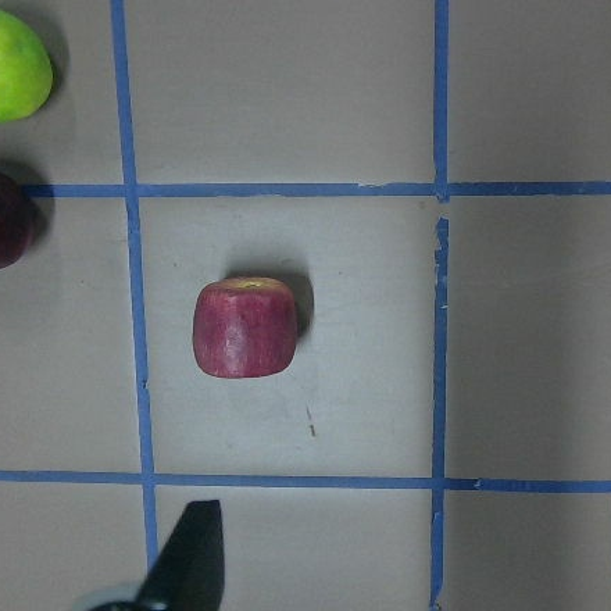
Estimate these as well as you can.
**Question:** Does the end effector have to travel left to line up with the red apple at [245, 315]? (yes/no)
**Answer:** yes

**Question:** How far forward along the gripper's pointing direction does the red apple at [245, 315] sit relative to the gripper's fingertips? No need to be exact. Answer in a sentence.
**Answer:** The fingertips would draw level with the red apple at [245, 315] after a forward move of 11 in.

